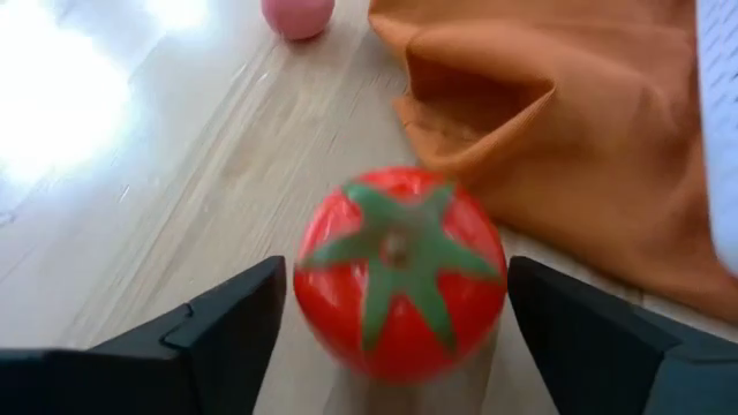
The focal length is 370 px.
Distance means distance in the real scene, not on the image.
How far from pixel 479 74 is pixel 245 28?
11.9 cm

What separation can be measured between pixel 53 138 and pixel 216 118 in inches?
2.59

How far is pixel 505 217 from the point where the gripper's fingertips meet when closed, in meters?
0.044

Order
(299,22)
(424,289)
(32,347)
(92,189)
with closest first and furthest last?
(424,289), (32,347), (92,189), (299,22)

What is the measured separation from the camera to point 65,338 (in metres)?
0.118

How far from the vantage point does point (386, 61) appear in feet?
0.561

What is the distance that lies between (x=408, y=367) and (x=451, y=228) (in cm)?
3.3

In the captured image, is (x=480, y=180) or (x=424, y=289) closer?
(x=424, y=289)

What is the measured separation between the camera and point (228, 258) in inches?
5.12

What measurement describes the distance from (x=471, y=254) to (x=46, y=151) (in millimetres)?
169

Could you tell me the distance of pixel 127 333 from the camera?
0.206 ft

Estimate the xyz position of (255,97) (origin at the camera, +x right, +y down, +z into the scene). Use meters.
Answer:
(-0.050, -0.049, 0.161)

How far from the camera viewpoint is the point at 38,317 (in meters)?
0.121

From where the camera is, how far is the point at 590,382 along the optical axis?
7.4 cm

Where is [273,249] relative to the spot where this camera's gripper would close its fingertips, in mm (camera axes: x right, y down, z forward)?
(-44, -5, 22)

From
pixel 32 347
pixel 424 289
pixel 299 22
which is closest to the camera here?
pixel 424 289

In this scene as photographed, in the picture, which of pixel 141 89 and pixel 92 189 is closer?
pixel 92 189

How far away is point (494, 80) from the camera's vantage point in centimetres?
12.6

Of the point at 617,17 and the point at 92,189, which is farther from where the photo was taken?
the point at 617,17

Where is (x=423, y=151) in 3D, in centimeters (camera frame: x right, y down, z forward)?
(1.9, -2.1, 13.6)

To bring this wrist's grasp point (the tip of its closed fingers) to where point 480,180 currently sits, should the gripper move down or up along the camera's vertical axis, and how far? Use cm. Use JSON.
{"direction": "up", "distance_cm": 2.9}

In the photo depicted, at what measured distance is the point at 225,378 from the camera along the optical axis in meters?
0.070

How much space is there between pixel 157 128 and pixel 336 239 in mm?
111

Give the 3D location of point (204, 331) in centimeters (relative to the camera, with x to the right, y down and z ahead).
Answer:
(-2.8, 2.1, 6.3)

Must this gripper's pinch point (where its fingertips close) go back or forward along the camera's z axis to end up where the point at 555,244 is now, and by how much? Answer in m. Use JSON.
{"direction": "forward", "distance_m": 0.020}

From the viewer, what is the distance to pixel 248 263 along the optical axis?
0.129m

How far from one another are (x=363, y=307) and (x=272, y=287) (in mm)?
25
